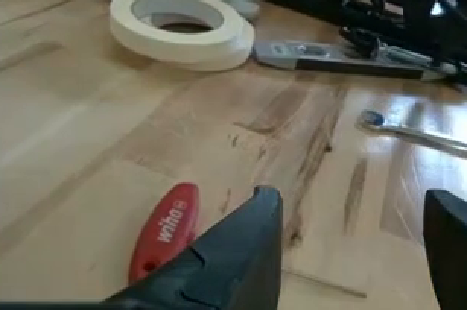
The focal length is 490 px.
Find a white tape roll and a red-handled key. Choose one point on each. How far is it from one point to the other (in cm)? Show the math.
White tape roll: pixel (149, 6), depth ~ 46.4 cm
Red-handled key: pixel (166, 236), depth ~ 25.7 cm
Offset in the image plane ~ 18.5 cm
Depth offset = 46.4 - 25.7 = 20.7 cm
Distance = sqrt(offset in the image plane**2 + depth offset**2) = sqrt(18.5**2 + 20.7**2) = 27.8 cm
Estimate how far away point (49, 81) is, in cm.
37.2
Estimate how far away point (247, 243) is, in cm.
7.7
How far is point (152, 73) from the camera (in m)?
0.422
